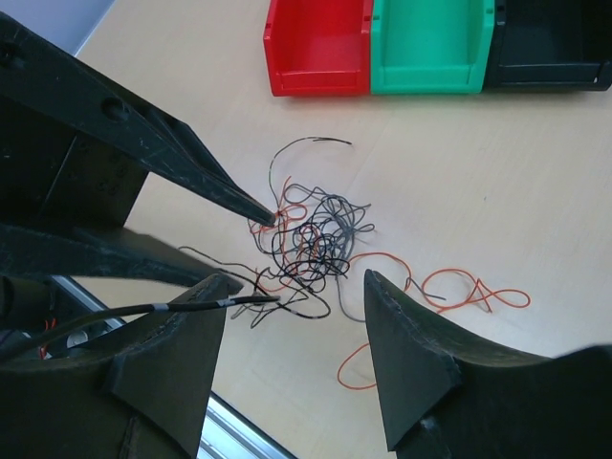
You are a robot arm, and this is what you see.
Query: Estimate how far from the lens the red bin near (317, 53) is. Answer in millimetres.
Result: 491 millimetres.
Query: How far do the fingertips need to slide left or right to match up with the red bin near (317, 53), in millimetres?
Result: 20 millimetres to the right.
